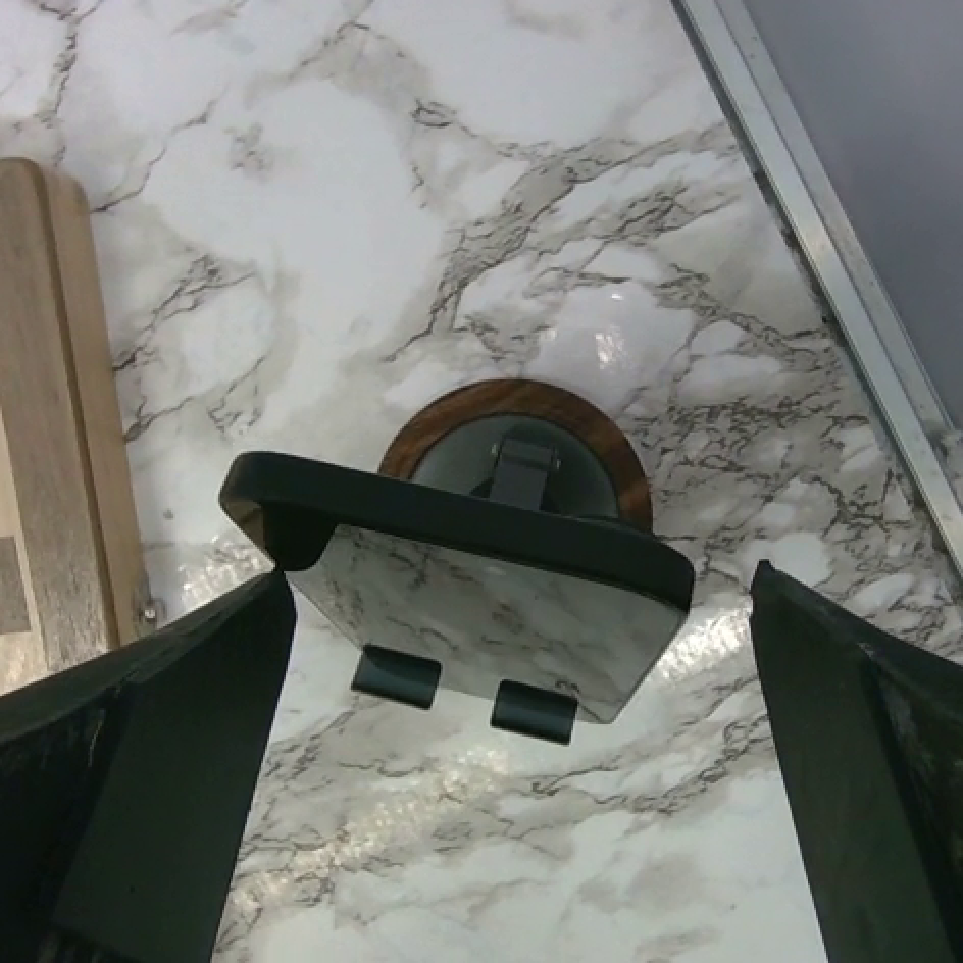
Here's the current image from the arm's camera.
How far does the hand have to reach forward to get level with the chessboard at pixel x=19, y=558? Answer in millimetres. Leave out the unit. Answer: 62
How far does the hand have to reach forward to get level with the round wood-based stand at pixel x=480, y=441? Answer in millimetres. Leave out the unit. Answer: 95
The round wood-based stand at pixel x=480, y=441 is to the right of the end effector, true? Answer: No.
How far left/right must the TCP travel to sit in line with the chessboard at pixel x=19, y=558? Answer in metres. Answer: left 0.161
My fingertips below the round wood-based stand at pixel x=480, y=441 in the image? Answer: Yes.
